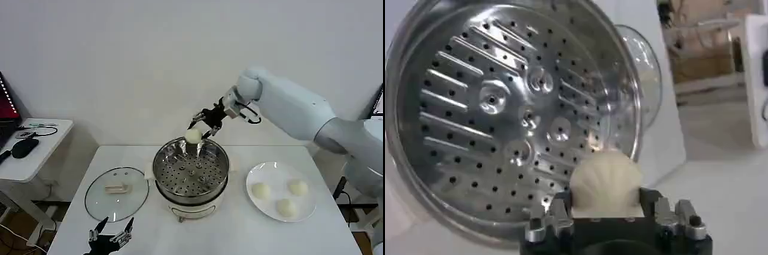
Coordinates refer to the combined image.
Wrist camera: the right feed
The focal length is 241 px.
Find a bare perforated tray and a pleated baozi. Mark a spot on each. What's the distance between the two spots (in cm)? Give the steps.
Bare perforated tray: at (506, 111), depth ≈ 30.5 cm
Pleated baozi: at (605, 183), depth ≈ 19.3 cm
Offset across the image ≈ 14.0 cm
Depth offset = 30.5 - 19.3 = 11.2 cm
Distance = √(offset across the image² + depth offset²) = √(14.0² + 11.2²) = 17.9 cm
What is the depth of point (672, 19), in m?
1.93
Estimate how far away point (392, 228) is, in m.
0.20
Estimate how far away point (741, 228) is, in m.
0.43
